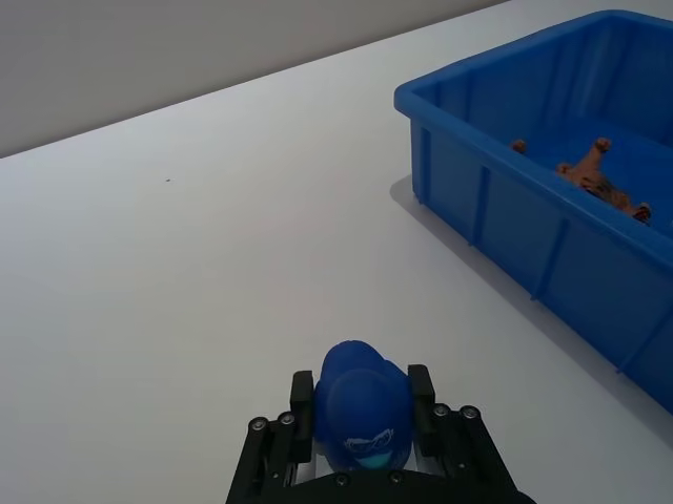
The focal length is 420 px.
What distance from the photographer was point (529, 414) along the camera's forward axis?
0.174 metres

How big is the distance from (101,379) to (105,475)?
4.6 centimetres

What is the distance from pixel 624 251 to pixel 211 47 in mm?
380

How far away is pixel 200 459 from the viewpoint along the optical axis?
17.3 cm

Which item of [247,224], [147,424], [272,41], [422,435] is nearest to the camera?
[422,435]

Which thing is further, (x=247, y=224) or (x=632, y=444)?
(x=247, y=224)

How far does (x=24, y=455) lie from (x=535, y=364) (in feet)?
0.756

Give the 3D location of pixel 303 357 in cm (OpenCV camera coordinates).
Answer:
(-1.6, 5.0, 20.0)

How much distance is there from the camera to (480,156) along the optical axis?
0.187 metres

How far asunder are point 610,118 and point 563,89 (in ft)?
0.160

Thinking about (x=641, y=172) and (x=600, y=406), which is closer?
(x=600, y=406)

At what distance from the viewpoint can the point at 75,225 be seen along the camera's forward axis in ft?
0.896

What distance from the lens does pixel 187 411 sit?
0.187m

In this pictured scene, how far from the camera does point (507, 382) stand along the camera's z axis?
0.184 m

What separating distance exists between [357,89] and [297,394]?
28.8 centimetres

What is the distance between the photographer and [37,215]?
0.281m

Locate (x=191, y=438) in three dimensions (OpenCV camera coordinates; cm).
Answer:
(-6.3, 8.0, 17.9)

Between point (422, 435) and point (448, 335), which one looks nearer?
point (422, 435)

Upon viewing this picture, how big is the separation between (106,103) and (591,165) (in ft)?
1.270

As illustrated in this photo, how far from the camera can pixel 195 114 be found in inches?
14.01

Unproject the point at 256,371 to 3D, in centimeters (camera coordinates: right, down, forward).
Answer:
(-3.8, 5.6, 19.8)

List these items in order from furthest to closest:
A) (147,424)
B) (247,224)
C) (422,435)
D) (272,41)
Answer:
(272,41) → (247,224) → (147,424) → (422,435)

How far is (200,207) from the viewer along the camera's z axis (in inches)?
10.92
